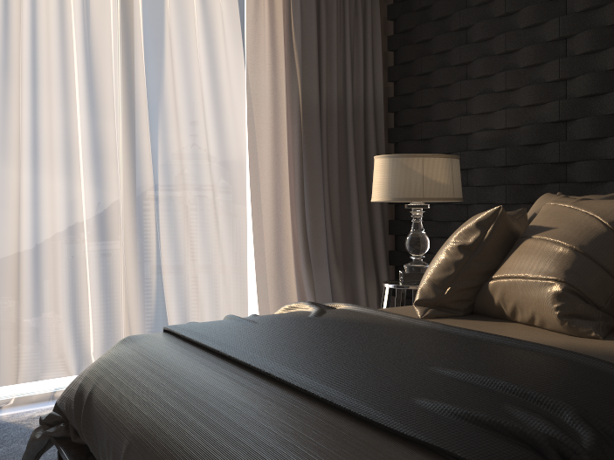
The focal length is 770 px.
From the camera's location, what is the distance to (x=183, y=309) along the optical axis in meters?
4.39

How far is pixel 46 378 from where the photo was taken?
4006mm

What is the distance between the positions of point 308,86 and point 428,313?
255cm

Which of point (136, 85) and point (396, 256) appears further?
point (396, 256)

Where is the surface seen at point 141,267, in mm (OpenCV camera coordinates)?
(-864, 198, 4264)

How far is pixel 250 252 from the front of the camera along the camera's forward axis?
4612 millimetres

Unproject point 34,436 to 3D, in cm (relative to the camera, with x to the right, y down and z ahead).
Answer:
(-86, 66, 265)

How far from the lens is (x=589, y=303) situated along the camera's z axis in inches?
83.0

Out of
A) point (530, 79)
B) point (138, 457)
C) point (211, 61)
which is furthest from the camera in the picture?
point (211, 61)

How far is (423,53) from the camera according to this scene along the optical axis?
4.66 m

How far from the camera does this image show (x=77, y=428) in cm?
238

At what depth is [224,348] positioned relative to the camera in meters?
2.11

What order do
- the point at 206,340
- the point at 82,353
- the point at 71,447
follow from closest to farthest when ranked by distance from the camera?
the point at 206,340, the point at 71,447, the point at 82,353

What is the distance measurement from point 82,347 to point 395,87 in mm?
2431

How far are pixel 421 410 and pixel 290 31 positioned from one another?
3609 mm

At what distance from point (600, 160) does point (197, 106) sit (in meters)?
2.21

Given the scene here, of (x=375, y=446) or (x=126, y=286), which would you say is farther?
(x=126, y=286)

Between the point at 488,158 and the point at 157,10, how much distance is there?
1936 mm

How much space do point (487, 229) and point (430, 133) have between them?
7.17 feet

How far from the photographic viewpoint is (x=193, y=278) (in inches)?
173

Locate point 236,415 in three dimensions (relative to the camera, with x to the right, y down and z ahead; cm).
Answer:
(-14, 38, 162)

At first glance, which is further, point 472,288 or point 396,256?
point 396,256

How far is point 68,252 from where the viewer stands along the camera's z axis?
4030 mm
